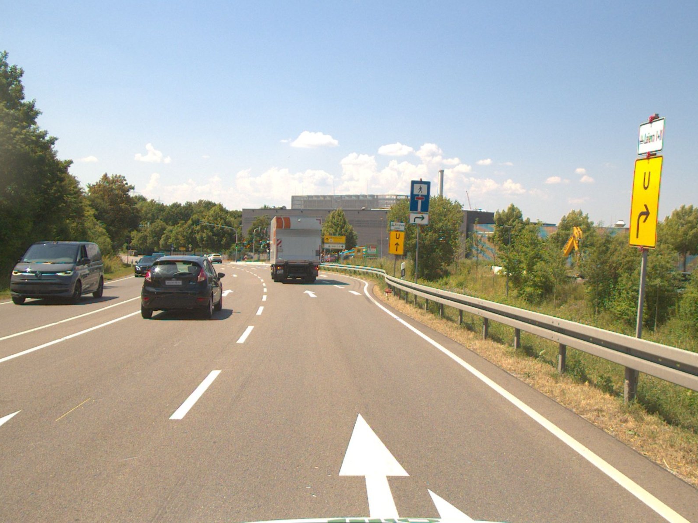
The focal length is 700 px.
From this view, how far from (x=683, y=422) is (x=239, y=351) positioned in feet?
21.9

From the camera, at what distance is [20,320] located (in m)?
16.3

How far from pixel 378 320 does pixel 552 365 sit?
24.6ft

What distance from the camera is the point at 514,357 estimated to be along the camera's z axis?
10.6 m

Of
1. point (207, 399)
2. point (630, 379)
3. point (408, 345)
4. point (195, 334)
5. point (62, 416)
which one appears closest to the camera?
point (62, 416)

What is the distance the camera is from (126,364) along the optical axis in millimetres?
9944

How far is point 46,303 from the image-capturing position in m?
22.1

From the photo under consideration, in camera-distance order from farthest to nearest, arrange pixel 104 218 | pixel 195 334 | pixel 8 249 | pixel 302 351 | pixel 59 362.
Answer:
pixel 104 218 > pixel 8 249 > pixel 195 334 > pixel 302 351 > pixel 59 362

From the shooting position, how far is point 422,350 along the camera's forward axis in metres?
11.7

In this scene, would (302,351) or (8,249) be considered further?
(8,249)

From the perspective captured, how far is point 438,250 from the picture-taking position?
6221cm

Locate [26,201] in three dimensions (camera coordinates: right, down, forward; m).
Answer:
(-15.57, -2.78, 33.97)

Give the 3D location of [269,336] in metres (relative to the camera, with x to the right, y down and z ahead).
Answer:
(-1.53, 1.37, 13.59)

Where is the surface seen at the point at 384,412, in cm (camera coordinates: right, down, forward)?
(36, 142, 698)

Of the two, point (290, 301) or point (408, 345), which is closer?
point (408, 345)

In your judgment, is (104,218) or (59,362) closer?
(59,362)

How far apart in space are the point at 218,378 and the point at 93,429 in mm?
2660

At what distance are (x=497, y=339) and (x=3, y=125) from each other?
24.6 m

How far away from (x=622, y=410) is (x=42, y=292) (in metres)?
19.4

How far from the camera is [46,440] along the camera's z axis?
587 centimetres

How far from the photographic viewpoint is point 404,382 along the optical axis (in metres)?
8.65

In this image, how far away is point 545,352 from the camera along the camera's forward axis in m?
10.9

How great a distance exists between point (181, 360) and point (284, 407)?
367 cm
